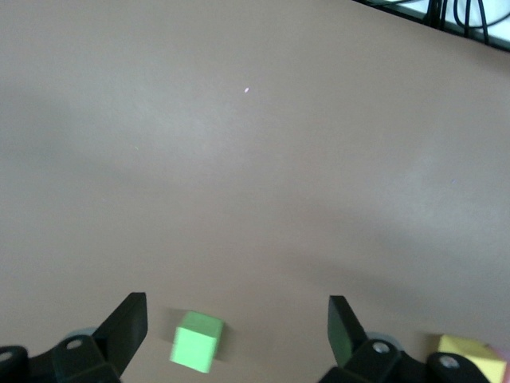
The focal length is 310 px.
Prompt: Report the green cube's offset above or below the gripper's aim line in the gripper's frame. [centimetres]
Response: 17.8 down

Prompt: How far is the green cube laterally from where the fingertips are? [centimetres]
Response: 8.1 left

